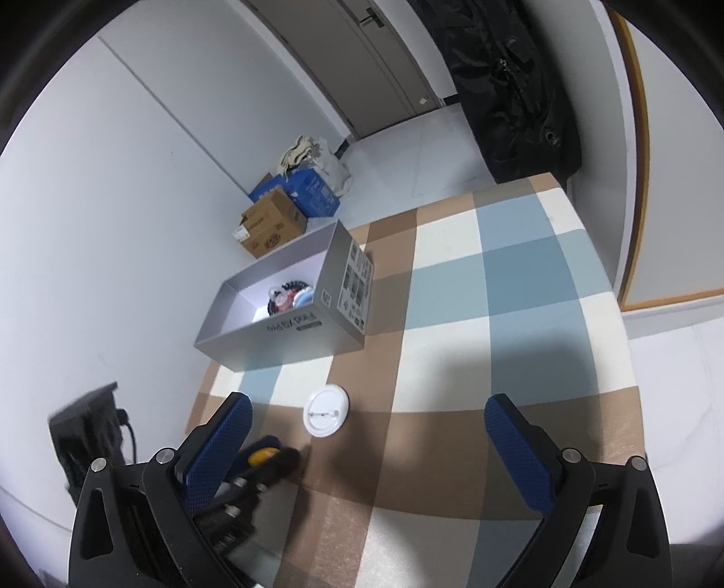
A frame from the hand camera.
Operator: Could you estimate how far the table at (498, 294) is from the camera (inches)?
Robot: About 6.9 inches from the camera.
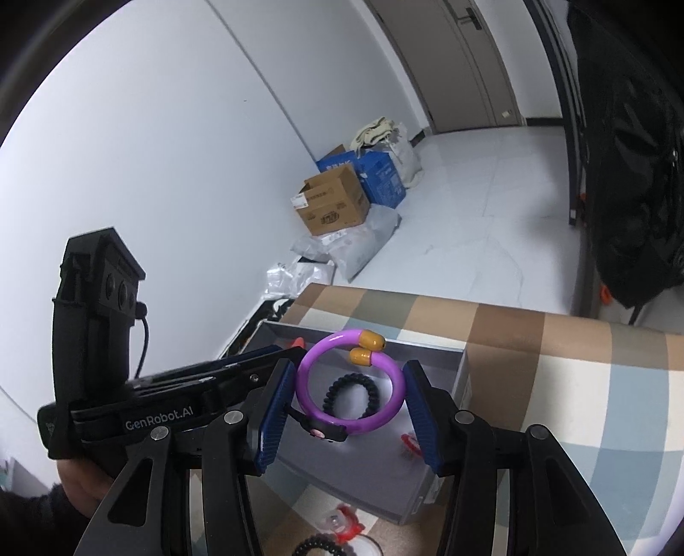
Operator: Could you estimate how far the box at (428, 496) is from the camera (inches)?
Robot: About 4.2 inches from the camera.
